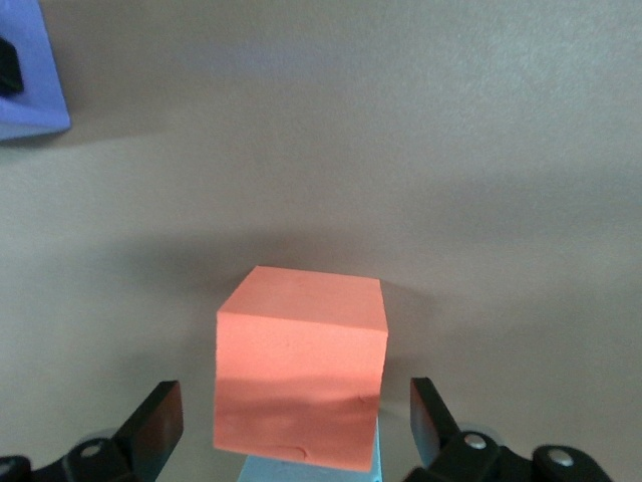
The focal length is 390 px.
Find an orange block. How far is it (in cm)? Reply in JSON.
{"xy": [302, 367], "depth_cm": 12.9}
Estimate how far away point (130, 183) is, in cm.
18.4
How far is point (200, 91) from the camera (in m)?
0.17
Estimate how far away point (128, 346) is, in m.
0.20
